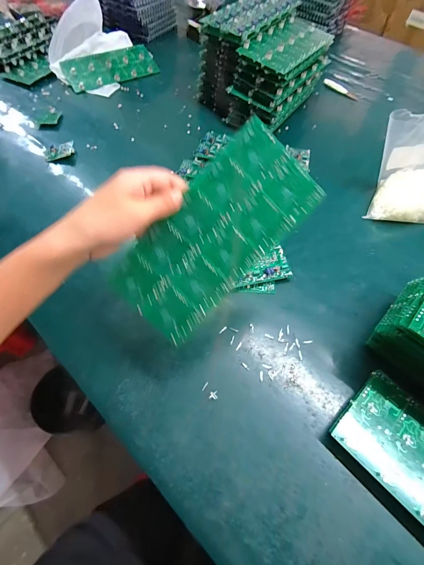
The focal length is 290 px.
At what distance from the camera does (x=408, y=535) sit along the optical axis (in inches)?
11.99

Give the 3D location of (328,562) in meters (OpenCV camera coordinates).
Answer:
(0.115, 0.278, 0.293)

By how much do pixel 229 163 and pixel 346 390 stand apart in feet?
1.026

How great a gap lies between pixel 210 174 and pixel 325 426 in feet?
1.053

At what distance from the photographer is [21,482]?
2.998 feet

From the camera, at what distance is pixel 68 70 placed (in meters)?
0.746

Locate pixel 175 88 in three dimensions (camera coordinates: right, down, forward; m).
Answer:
(-0.094, -0.503, 0.763)

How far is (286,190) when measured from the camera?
0.305 meters

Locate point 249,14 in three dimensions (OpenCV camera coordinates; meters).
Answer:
(0.076, -0.548, 0.603)

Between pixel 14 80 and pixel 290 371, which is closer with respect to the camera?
pixel 290 371

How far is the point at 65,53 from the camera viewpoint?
29.38 inches

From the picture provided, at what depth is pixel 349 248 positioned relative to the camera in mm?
494

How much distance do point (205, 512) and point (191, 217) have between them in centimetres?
30.5

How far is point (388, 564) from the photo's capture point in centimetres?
29.4

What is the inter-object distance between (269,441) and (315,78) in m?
0.790

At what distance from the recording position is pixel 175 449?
337 millimetres

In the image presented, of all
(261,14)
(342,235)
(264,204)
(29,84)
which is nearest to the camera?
(264,204)

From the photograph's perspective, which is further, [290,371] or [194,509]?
[290,371]

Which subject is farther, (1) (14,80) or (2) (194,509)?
(1) (14,80)

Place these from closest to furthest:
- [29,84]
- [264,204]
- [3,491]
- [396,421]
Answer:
[264,204], [396,421], [29,84], [3,491]

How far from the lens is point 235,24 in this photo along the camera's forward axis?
0.574 metres

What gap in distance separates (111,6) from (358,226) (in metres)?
0.974

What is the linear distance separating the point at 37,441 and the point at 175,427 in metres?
0.883
